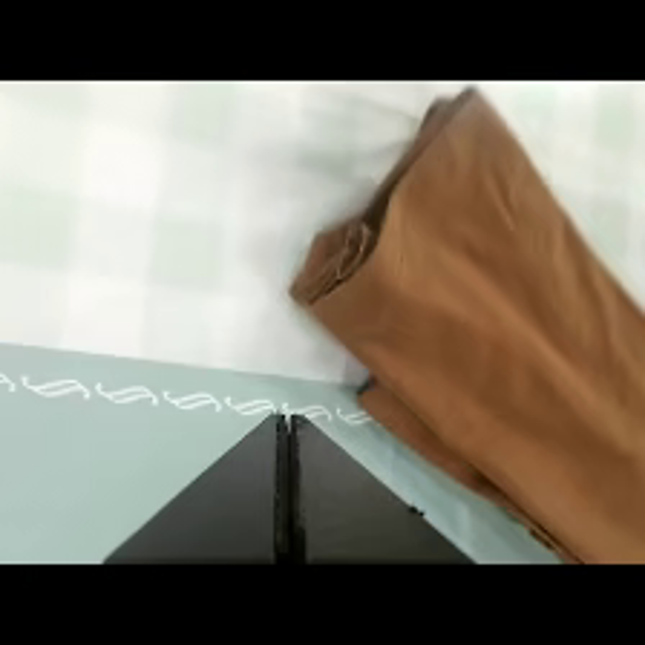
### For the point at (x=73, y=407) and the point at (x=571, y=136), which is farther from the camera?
The point at (x=571, y=136)

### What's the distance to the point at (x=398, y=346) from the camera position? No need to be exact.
39 centimeters

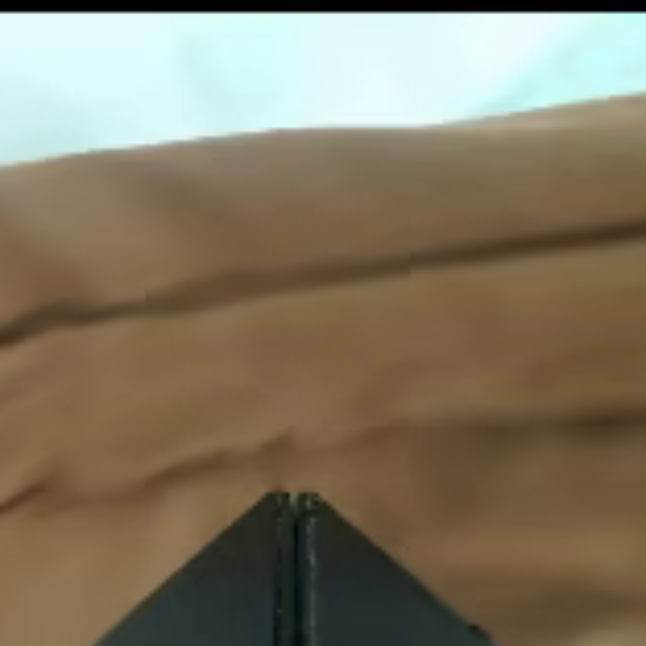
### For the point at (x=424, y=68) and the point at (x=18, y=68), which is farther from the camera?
The point at (x=424, y=68)

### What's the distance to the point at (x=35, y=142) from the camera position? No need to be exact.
27 centimeters

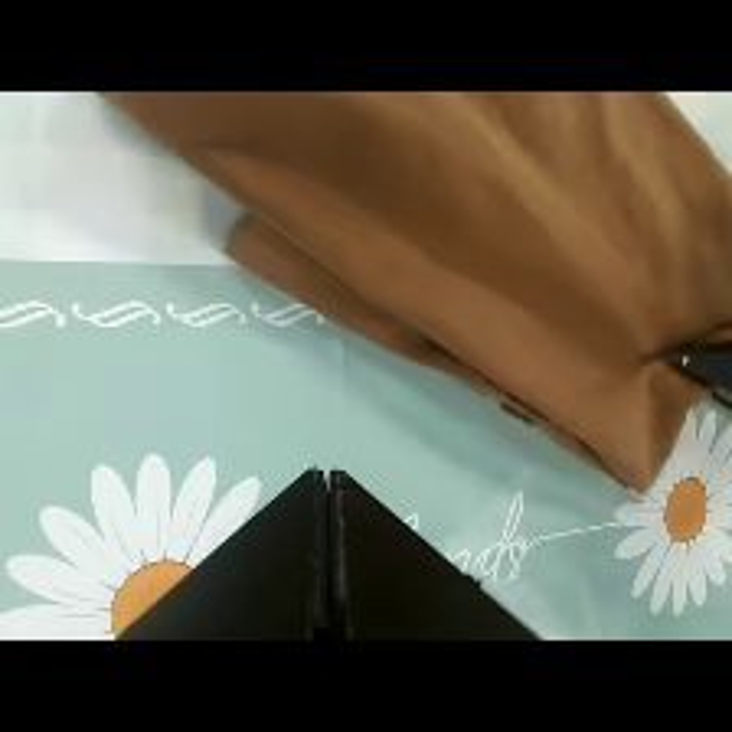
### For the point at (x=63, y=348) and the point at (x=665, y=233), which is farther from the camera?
The point at (x=665, y=233)

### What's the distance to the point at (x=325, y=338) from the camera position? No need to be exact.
33 centimeters

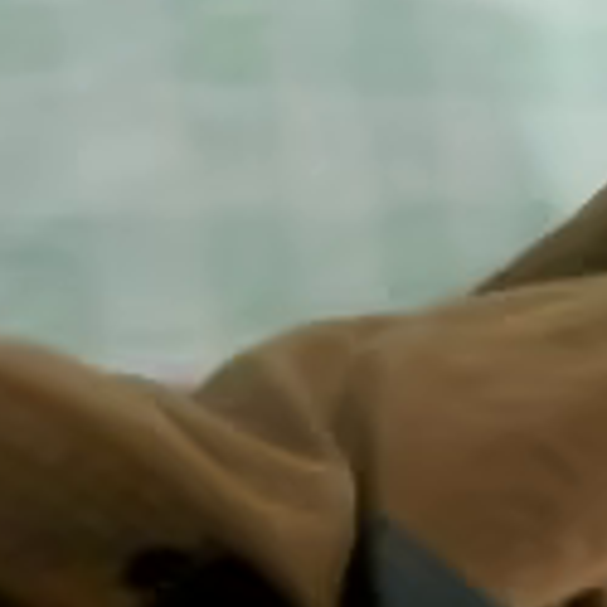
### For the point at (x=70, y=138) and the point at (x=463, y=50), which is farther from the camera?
The point at (x=463, y=50)

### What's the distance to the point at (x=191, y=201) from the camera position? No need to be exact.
36 centimeters

